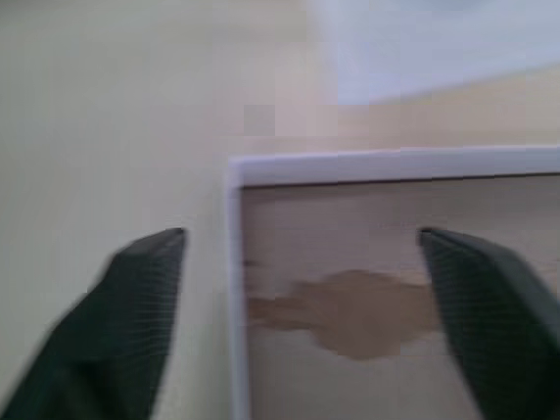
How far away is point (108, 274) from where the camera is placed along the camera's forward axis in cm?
6.9

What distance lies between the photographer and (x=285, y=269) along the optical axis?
0.136 metres

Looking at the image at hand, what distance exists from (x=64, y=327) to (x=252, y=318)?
7.2cm

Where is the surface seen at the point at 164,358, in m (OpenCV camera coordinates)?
(-0.024, 0.032, 0.081)

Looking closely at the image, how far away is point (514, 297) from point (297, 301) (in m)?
0.076

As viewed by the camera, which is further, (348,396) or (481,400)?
(348,396)

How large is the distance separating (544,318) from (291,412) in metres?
0.081

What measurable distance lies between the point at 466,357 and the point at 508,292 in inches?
0.78

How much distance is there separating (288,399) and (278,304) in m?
0.029

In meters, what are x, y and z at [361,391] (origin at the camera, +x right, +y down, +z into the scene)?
(0.026, 0.058, 0.123)

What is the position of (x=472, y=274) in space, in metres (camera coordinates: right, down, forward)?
(0.038, 0.013, 0.077)

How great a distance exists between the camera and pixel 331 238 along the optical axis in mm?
142

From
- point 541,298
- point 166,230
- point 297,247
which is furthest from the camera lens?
point 297,247

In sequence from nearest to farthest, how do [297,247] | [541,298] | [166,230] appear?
[541,298], [166,230], [297,247]

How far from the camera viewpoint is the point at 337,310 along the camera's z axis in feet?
0.434

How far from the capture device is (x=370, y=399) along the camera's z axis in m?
0.122

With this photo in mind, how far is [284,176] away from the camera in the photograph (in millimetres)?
149

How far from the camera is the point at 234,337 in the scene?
0.401 ft

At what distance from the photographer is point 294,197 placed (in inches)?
5.77

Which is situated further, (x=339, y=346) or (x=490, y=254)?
(x=339, y=346)

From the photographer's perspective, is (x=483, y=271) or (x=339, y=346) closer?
(x=483, y=271)

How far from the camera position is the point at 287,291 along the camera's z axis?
0.132 metres

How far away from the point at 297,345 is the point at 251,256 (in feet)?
0.110
